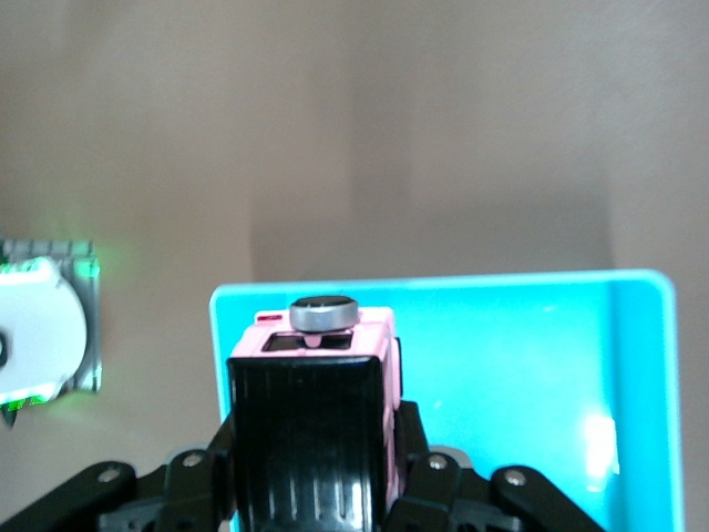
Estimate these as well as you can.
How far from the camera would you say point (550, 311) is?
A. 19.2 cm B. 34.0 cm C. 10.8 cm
B. 34.0 cm
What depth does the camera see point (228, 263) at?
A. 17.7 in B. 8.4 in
A. 17.7 in
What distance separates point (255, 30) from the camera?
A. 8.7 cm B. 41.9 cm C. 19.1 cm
B. 41.9 cm
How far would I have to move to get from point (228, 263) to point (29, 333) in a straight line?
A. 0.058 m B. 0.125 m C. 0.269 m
C. 0.269 m
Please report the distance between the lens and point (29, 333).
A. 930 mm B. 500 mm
B. 500 mm
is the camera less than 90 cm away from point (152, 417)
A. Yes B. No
A. Yes
